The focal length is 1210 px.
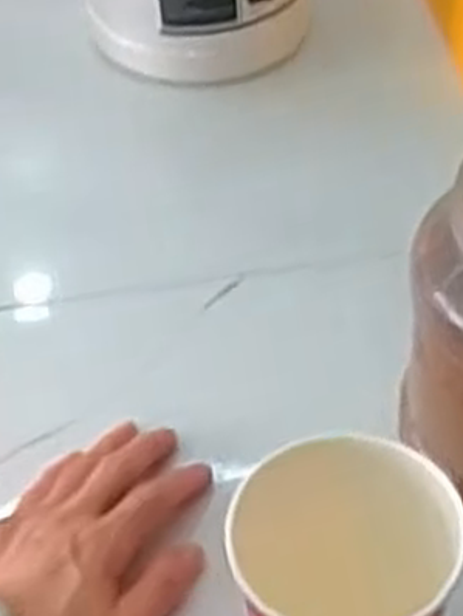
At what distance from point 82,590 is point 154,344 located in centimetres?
23.2

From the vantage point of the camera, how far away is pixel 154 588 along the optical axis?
0.57m

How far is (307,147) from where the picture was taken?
82.4cm

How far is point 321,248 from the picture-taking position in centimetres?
75.8

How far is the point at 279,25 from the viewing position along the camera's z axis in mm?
861

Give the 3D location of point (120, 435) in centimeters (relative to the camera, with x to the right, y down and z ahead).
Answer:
(-5.6, 6.5, 62.8)

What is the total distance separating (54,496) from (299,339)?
0.22 meters

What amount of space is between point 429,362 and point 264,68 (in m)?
0.39

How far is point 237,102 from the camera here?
861 millimetres

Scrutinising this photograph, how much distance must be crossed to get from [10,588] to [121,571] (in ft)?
0.16

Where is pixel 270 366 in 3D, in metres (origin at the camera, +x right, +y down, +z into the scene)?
(0.025, 0.036, 0.764)

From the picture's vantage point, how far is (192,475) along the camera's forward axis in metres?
0.61

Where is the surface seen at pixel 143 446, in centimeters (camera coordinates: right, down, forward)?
(-4.3, 6.9, 61.7)

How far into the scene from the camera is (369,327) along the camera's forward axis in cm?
75.1

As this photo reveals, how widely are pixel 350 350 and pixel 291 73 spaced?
234 millimetres

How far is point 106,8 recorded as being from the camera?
83.2 cm

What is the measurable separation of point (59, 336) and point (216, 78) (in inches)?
9.52

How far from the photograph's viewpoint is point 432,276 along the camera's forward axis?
553 mm
